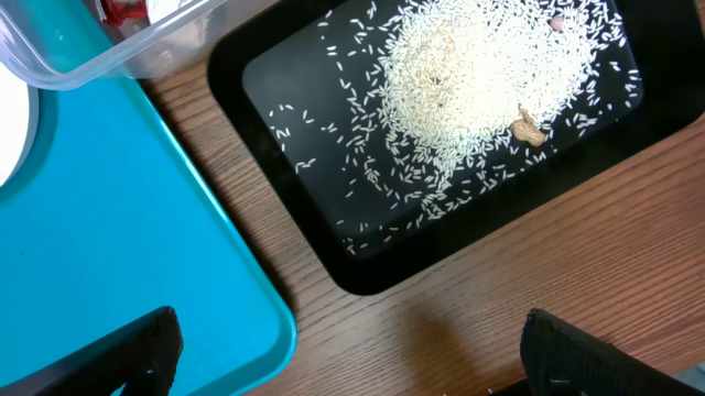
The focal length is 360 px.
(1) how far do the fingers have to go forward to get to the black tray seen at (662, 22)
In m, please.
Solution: Looks like 0.182m.
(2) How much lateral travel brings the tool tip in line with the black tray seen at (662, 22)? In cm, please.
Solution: Just about 19.9cm right.
